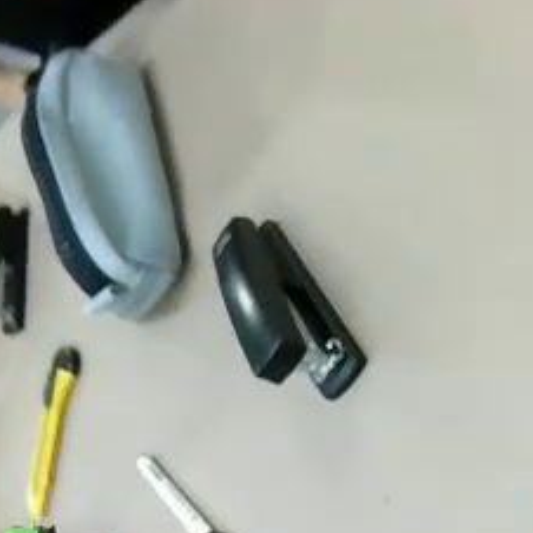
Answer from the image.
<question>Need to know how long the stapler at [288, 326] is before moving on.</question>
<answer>10.8cm</answer>
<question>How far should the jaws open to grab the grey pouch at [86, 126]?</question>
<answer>8.8cm</answer>
